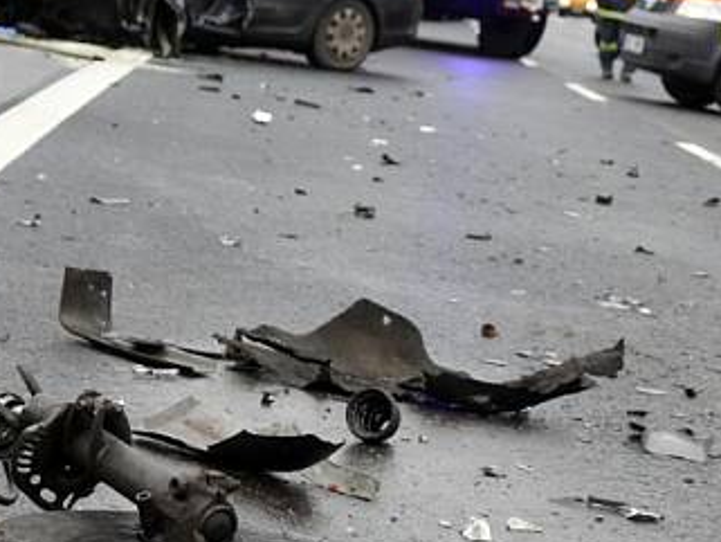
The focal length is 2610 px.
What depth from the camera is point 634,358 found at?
7.85 metres

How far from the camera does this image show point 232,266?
28.4ft

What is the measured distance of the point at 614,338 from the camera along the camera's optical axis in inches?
324

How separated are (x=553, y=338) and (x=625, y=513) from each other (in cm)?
244

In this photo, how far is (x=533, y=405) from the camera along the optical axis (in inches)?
267

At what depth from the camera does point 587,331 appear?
827 cm

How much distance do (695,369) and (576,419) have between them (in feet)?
3.81

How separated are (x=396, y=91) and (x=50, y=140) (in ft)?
27.7

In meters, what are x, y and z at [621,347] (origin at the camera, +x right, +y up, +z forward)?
(0.72, -0.21, 7.25)

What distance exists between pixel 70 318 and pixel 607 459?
148 cm

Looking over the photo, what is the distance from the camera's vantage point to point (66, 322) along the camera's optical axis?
22.1 feet

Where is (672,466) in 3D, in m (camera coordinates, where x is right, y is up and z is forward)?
(0.74, -0.47, 6.22)

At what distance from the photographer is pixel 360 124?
15794 mm

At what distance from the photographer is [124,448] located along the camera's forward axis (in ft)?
12.4

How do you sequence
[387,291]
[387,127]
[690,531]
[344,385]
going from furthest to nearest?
[387,127]
[387,291]
[344,385]
[690,531]

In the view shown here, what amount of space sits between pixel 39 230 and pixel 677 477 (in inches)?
129

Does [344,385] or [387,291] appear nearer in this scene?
[344,385]

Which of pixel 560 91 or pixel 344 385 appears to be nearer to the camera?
pixel 344 385

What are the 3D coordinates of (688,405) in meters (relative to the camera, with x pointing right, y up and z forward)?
(0.89, -0.37, 7.12)

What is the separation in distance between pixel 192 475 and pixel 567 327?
4751 millimetres

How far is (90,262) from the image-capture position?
8.31 metres

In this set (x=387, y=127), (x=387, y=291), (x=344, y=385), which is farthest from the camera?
(x=387, y=127)
